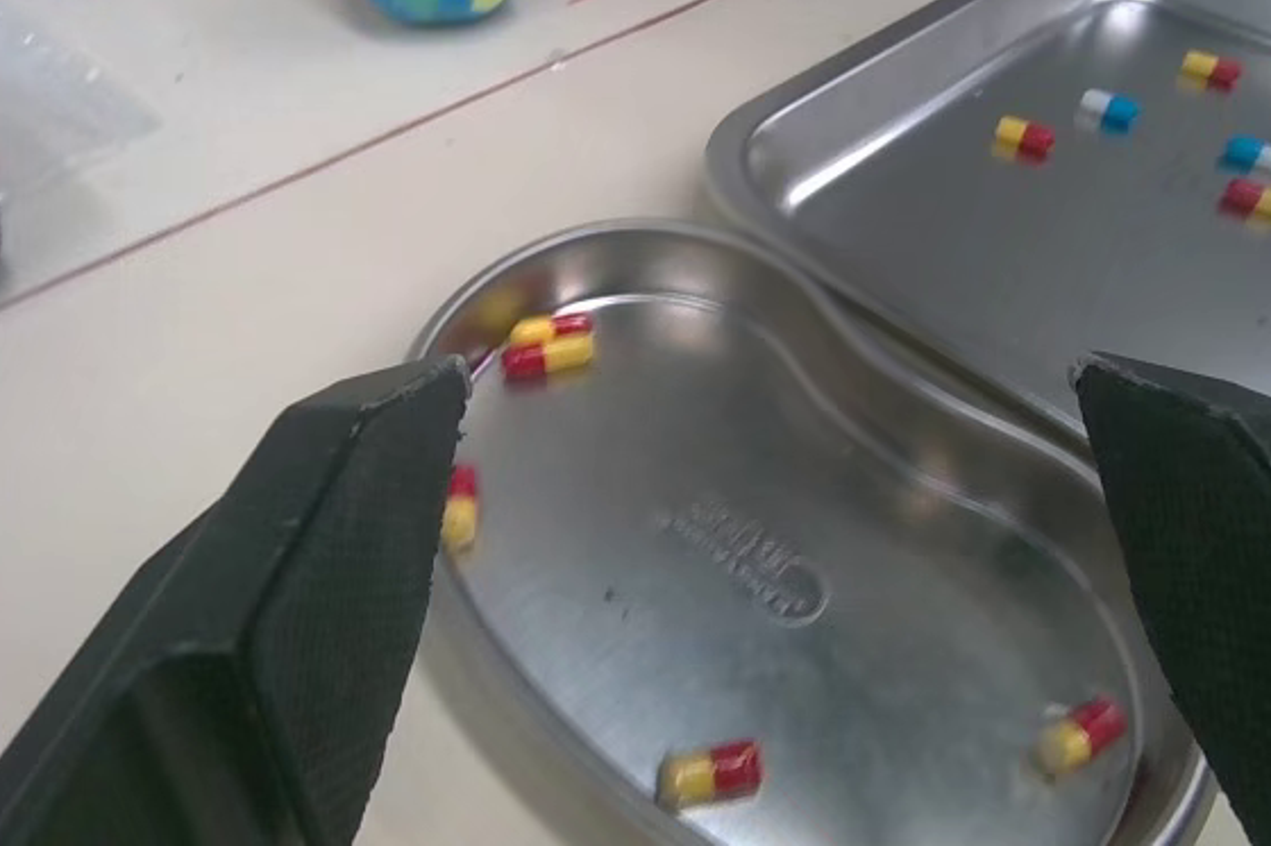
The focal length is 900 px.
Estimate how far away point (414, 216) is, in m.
0.26
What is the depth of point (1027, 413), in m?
0.19
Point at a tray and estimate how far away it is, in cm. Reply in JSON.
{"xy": [750, 534], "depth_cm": 19.2}
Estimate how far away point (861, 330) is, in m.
0.21
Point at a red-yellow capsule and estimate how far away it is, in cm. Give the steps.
Location: (725, 772)
Edge pixels: (658, 785), (760, 765)
Apparent size = √((760 - 658)² + (785 - 765)²) = 104 px
True size ≈ 1.8 cm
Distance from the camera = focal length × true size / apparent size = 900 × 1.8 / 104 = 15.6 cm
